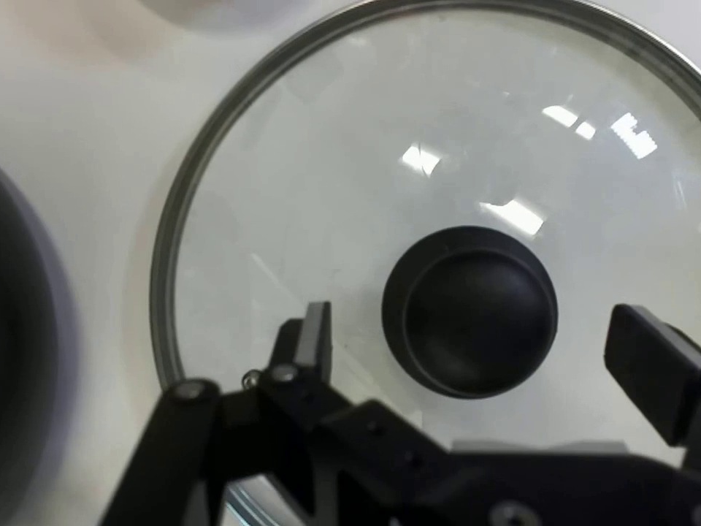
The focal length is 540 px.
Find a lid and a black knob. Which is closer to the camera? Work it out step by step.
Lid: at (508, 119), depth ~ 22.2 cm
Black knob: at (469, 294), depth ~ 17.9 cm
Compare the depths: 17.9 < 22.2
Answer: black knob
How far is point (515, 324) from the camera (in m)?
0.18
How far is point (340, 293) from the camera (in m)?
0.23
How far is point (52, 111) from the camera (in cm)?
23.5
